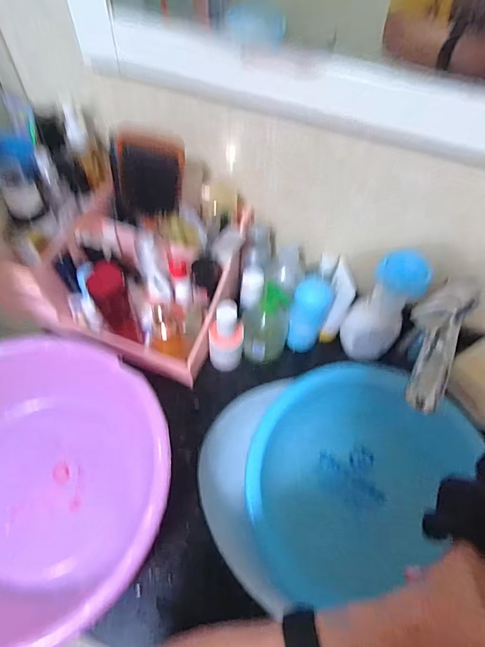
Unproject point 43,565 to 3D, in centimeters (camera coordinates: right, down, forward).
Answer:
(-24.3, 29.6, 46.1)

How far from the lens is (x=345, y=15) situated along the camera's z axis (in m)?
1.908

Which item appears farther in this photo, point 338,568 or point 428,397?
point 338,568

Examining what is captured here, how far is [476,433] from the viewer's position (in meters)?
0.564

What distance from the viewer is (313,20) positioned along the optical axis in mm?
1959

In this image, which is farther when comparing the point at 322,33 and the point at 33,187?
the point at 322,33

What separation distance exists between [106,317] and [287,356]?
0.295 m

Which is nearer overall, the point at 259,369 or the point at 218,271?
the point at 218,271

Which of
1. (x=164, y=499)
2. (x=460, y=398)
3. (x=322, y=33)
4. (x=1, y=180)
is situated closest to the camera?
(x=164, y=499)

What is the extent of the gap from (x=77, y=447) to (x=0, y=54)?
0.521m

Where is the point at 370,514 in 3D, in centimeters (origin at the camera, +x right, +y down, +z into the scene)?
(19.3, 28.9, 59.2)

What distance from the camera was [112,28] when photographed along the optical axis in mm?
425

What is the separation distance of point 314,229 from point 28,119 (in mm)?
412

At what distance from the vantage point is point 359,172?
0.468m

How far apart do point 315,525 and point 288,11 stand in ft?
7.467

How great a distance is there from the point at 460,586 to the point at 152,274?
468 millimetres

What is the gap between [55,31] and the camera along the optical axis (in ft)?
1.556

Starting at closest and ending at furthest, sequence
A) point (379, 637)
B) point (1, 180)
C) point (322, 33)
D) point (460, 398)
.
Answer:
point (379, 637) → point (1, 180) → point (460, 398) → point (322, 33)

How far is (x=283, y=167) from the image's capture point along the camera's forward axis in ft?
1.654

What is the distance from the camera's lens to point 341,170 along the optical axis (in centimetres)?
47.5

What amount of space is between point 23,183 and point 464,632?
591 millimetres

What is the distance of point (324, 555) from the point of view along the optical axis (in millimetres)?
556

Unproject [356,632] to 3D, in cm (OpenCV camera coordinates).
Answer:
(7.1, 19.3, 24.1)
